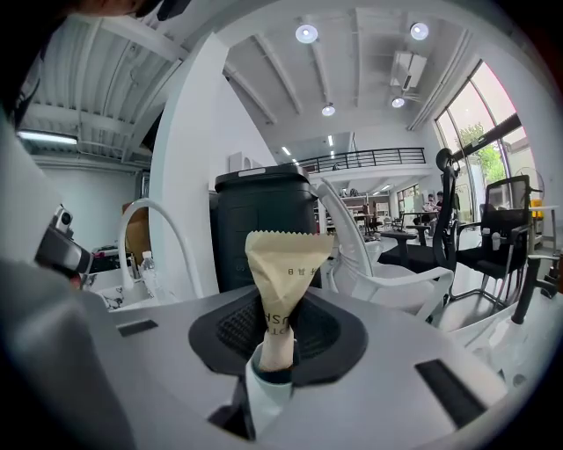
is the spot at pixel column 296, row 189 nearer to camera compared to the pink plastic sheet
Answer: I can't answer that: there isn't a pink plastic sheet in the photo.
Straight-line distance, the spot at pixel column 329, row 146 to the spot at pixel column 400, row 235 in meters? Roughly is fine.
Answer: about 6.2 meters
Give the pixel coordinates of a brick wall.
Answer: I don't see any brick wall in this image.
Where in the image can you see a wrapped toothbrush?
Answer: column 287, row 264
